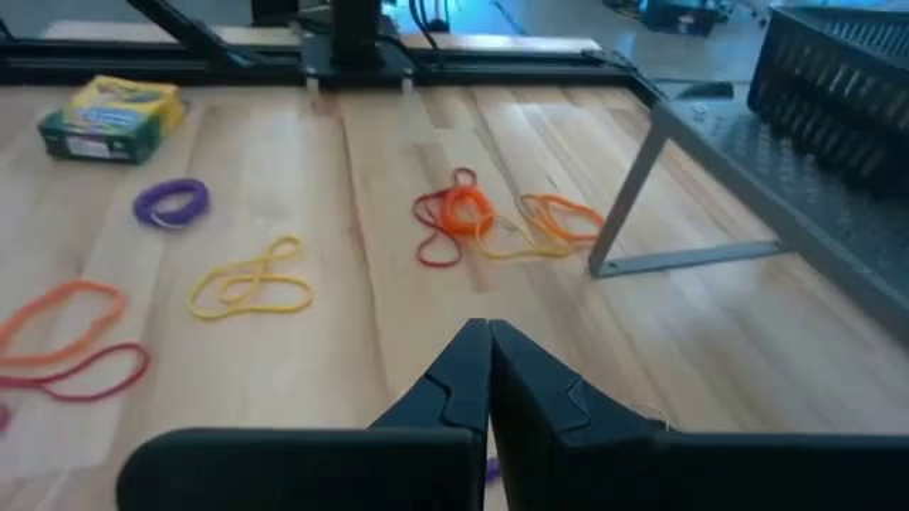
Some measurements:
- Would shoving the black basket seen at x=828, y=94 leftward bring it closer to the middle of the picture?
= yes
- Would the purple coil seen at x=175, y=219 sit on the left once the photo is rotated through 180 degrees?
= no
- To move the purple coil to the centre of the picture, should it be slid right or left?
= right
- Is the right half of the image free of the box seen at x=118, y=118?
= yes
